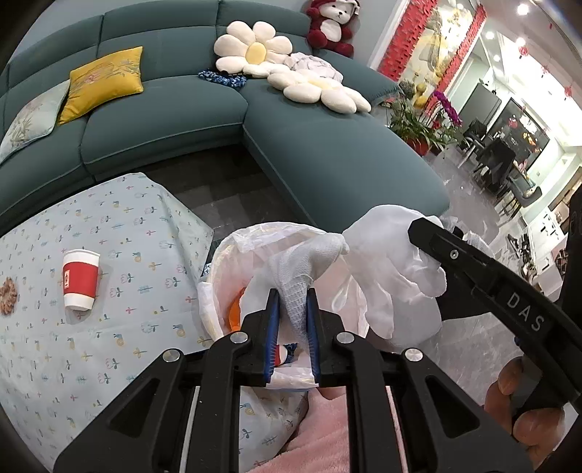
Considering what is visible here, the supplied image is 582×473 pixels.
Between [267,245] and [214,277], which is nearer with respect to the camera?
[214,277]

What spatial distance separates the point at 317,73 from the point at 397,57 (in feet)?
2.79

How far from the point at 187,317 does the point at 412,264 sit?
10.91 inches

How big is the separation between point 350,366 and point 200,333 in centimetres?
26.0

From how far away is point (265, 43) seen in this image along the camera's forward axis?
38.89 inches

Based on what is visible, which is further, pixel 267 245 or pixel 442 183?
pixel 442 183

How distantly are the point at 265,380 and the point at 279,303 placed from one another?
51 mm

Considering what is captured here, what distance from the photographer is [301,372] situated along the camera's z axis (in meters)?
0.28

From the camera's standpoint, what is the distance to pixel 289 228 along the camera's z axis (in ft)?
1.21

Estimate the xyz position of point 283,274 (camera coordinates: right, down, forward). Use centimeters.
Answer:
(-0.5, 2.0, 11.8)

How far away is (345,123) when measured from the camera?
2.619 feet

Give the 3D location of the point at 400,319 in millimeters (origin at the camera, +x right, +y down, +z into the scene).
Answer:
(310, 238, 557)

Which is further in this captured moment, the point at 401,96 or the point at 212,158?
the point at 401,96

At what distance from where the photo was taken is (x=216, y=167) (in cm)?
108.2

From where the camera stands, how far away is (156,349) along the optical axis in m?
0.23

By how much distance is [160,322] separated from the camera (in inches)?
9.97

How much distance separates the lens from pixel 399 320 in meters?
0.56

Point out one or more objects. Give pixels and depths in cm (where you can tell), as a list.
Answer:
- teal sectional sofa (291, 138): 69.0 cm
- patterned tablecloth (109, 226): 30.4 cm
- brown scrunchie (8, 295)
- white textured cloth (304, 269): 11.6 cm
- white plastic trash bag (251, 237): 34.2 cm
